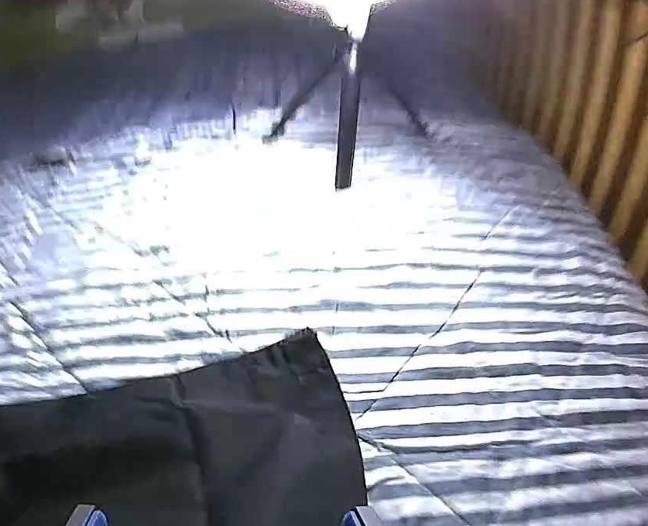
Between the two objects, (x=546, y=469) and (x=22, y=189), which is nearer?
(x=546, y=469)

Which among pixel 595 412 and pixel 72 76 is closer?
pixel 595 412

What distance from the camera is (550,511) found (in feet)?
0.79

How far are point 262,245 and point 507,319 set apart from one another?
0.21 metres

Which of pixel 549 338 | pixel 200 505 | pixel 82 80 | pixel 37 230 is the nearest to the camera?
pixel 200 505

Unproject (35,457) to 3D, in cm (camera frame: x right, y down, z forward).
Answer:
(-19.0, 12.2, 25.3)

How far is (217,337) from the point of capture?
33.7 centimetres

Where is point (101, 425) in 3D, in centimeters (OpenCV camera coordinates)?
(-14.5, 10.3, 27.3)

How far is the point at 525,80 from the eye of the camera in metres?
0.63

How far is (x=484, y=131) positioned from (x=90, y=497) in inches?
24.24

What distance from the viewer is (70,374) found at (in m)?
0.31

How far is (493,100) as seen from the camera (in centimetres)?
71.5

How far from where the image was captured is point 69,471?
247mm

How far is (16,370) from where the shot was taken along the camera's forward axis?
0.31 metres

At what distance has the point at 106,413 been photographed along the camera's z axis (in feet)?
0.92

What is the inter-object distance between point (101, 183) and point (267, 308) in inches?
11.73

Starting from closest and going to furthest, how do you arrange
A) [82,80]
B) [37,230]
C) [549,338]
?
[549,338] → [37,230] → [82,80]

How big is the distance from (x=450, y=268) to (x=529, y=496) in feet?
0.65

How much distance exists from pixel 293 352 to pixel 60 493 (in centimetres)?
18.3

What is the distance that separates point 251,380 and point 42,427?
0.15 metres

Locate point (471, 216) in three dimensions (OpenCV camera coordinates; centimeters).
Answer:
(14.5, -5.2, 45.8)

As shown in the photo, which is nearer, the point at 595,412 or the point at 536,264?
the point at 595,412

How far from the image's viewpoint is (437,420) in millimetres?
288
